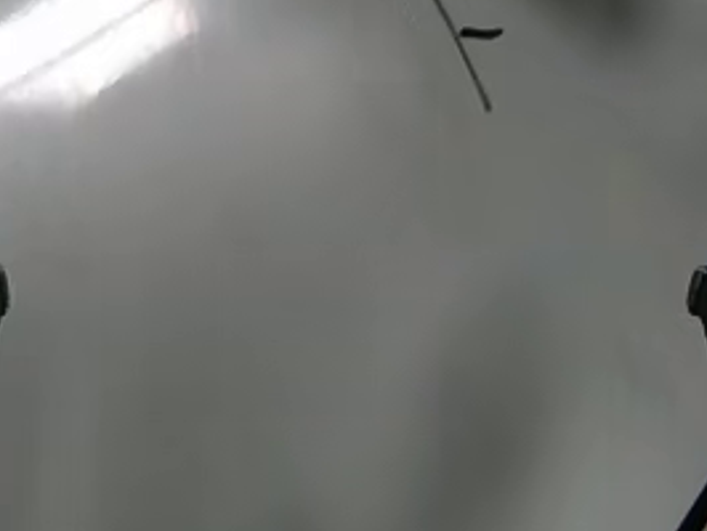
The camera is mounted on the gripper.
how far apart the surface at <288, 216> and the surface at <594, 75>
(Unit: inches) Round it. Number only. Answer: 3
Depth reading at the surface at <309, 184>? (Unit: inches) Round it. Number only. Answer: 6
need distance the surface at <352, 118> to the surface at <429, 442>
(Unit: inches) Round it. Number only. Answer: 2
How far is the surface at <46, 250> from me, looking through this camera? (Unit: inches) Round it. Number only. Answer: 5
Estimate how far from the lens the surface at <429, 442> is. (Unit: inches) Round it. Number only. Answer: 6
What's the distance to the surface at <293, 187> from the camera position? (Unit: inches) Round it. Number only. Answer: 6
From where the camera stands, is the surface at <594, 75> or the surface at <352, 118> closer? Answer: surface at <352, 118>
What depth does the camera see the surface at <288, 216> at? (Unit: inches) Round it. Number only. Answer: 6
